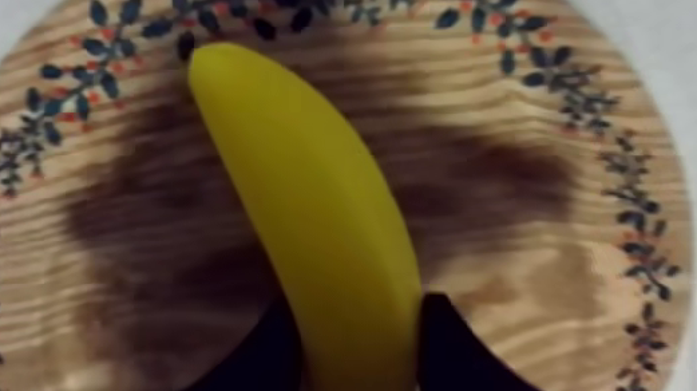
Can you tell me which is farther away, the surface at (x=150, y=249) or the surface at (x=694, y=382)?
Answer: surface at (x=694, y=382)
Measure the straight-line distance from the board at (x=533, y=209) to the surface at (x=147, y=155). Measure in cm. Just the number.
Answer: 12.3
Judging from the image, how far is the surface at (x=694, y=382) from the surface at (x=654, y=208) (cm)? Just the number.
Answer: 12.4
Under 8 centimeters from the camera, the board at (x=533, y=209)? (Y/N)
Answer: N.
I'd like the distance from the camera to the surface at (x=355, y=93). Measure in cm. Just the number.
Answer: 14.6
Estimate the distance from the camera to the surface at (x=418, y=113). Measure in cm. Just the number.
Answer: 15.0
